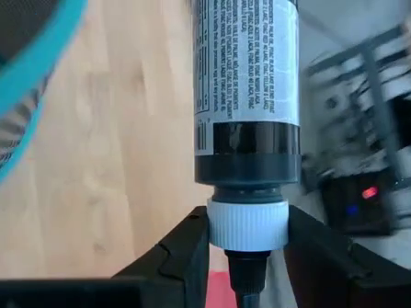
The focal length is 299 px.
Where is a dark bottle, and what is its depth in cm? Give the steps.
Location: (247, 84)
Endpoints: (195, 165), (301, 163)
Apparent size = √((301 − 195)² + (165 − 163)²) = 106 px
Physical size ≈ 3.3 cm
Depth = focal length × physical size ÷ apparent size = 299 × 3.3 ÷ 106 = 9.3 cm
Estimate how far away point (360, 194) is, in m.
2.244
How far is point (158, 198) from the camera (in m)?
0.379
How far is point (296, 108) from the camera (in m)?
0.094
